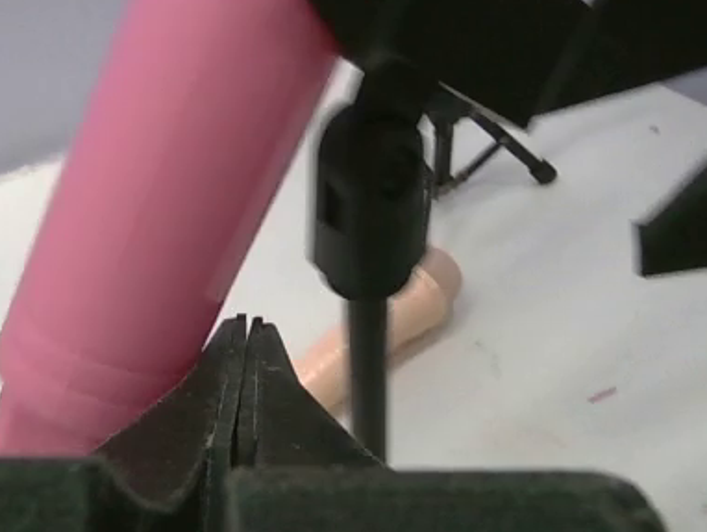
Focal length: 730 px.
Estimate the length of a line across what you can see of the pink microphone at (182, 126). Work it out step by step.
Actual size: about 3.1 cm
Opposite edges: (93, 93), (287, 166)
Size in pixels = sqrt((287 - 93)^2 + (166 - 93)^2) = 207 px
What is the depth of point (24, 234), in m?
0.584
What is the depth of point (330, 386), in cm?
40.7
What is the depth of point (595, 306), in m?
0.464
